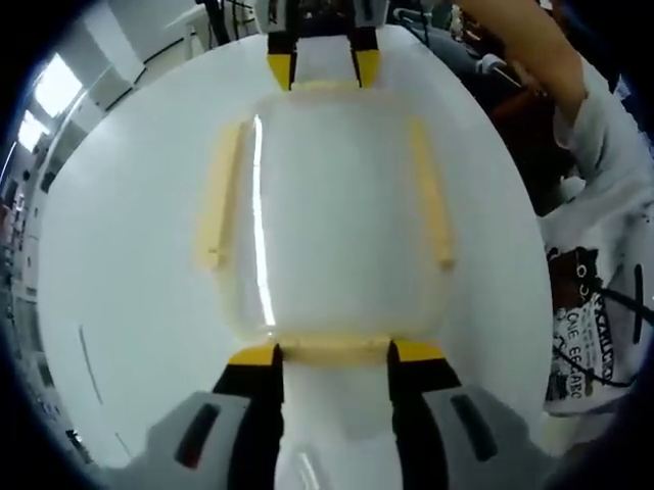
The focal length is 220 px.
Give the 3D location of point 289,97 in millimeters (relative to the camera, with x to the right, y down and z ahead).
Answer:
(-40, -138, 167)

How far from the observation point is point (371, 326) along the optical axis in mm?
124

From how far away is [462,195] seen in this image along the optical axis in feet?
0.467

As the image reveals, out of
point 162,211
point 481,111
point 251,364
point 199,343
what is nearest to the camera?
point 251,364

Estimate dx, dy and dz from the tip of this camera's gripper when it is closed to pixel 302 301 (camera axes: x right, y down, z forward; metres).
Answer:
(-0.015, -0.015, 0.004)

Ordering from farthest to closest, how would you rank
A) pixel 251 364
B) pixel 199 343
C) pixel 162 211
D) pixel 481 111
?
pixel 481 111 > pixel 162 211 > pixel 199 343 > pixel 251 364

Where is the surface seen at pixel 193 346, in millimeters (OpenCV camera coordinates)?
(-101, 75, 120)

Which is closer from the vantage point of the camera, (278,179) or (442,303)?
(442,303)

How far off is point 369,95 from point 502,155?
0.146 metres

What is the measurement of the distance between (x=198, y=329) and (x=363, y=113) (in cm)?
21.4

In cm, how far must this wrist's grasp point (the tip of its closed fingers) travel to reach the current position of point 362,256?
4.8

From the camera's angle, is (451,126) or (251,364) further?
(451,126)

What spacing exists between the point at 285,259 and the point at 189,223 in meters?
0.086

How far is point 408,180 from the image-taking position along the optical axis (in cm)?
14.5

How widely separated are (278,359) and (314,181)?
0.114 metres

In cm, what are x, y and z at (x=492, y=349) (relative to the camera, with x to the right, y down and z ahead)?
(12.2, 8.1, 11.6)

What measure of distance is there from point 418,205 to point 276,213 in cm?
9.8

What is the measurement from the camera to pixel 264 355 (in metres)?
0.087

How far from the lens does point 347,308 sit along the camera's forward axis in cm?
12.7

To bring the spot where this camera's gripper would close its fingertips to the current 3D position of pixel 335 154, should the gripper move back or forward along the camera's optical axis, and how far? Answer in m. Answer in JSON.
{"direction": "forward", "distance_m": 0.026}

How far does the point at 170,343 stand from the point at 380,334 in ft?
0.519

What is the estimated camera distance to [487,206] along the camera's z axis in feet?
0.460

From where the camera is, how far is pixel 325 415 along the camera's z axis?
11.0cm

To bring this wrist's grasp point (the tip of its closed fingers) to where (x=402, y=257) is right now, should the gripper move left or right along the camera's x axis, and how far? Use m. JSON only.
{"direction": "right", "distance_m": 0.047}

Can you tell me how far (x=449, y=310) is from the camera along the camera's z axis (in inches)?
4.90

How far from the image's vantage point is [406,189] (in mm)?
143
